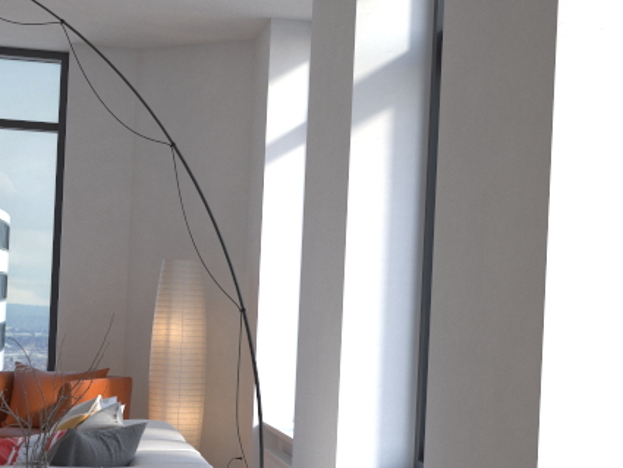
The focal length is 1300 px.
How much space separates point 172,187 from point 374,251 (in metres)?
3.48

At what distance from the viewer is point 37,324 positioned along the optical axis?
9246 millimetres

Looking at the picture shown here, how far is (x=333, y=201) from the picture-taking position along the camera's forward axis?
5786 mm

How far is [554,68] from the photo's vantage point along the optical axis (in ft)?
10.7

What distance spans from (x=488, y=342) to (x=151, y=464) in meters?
1.41

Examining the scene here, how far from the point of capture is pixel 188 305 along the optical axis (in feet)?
26.4

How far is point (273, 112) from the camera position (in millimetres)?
7800

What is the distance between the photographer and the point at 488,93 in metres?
3.75

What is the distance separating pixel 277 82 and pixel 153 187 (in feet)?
4.84

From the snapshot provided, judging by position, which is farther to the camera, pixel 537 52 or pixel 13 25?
pixel 13 25

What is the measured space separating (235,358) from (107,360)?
103 centimetres

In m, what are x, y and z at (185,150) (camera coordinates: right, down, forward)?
(-0.84, -0.55, 8.72)

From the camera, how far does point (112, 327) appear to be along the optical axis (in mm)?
8890

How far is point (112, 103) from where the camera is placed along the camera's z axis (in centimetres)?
896

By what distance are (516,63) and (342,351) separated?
219 cm

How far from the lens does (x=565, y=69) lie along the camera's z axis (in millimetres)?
3262

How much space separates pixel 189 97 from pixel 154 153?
1.51 ft

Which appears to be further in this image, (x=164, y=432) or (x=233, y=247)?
(x=233, y=247)

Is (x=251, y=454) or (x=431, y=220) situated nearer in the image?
(x=431, y=220)

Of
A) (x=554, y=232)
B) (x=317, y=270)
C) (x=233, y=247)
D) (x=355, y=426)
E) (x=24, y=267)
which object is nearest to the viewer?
(x=554, y=232)

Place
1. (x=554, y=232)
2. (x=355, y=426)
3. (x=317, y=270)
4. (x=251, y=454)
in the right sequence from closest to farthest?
(x=554, y=232) < (x=355, y=426) < (x=317, y=270) < (x=251, y=454)

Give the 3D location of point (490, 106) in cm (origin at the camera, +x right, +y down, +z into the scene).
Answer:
(51, -36, 373)

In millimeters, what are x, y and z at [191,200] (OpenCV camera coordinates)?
(-793, -220, 8656)
